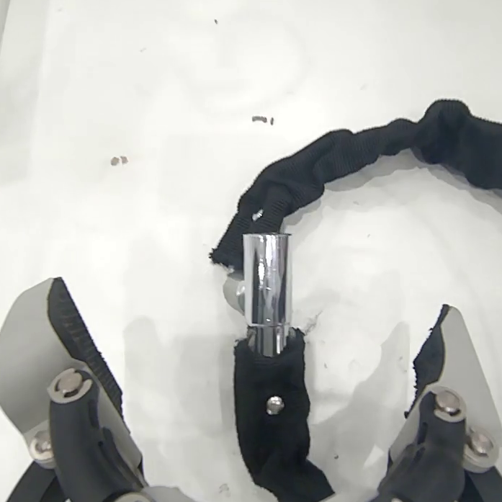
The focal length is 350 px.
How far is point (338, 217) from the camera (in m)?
0.17
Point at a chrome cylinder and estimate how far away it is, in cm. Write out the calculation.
Location: (269, 276)
Edge pixels: (266, 234), (269, 356)
Size in pixels = sqrt((269 - 266)**2 + (356 - 234)**2) = 122 px
Actual size ~ 4.3 cm
Distance = focal length * actual size / size in pixels = 350 * 4.3 / 122 = 12.3 cm
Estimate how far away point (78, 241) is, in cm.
17.7
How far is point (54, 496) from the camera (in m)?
0.08
